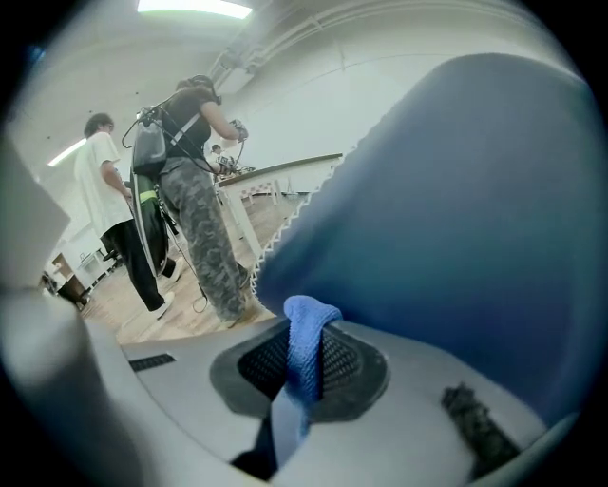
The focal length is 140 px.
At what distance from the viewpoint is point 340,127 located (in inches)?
74.08

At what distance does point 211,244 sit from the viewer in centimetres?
63.3

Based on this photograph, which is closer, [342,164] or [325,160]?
[342,164]

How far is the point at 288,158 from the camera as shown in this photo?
9.229ft

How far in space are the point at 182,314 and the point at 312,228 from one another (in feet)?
4.889

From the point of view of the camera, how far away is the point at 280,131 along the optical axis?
2.531 meters

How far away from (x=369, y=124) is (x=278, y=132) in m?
1.898

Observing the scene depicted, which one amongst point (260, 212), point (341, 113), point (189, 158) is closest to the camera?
point (189, 158)

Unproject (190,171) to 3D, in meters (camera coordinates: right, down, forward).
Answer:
(-0.532, -0.335, 0.502)

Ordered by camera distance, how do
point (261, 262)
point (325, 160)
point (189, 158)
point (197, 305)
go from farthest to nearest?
point (197, 305), point (325, 160), point (189, 158), point (261, 262)

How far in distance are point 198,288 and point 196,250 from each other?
854mm

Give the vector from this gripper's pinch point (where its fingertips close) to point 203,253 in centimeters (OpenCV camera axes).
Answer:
(-50.5, -1.3, 51.1)

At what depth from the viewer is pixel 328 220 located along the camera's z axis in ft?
0.277

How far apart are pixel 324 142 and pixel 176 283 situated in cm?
301.9

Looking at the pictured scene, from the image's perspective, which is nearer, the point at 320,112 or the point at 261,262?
the point at 261,262

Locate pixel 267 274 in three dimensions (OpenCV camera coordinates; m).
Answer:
(-0.033, 0.024, 0.116)

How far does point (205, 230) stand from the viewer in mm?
603

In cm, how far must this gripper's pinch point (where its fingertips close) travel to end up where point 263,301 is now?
5.1

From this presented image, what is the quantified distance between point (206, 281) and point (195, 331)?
1.821 ft

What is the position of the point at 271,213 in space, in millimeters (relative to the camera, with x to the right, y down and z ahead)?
(-639, -560, 2441)

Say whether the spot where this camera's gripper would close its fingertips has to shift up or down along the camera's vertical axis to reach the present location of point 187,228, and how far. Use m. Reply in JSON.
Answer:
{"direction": "up", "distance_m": 0.132}

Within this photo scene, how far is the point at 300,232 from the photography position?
0.093 metres

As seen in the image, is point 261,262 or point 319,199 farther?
point 261,262

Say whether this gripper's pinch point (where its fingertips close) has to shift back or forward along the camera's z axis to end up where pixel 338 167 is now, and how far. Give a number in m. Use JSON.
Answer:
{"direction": "back", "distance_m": 0.030}

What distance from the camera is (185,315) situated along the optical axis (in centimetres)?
91.8

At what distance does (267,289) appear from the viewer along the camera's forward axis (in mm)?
123

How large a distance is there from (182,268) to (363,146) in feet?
7.334
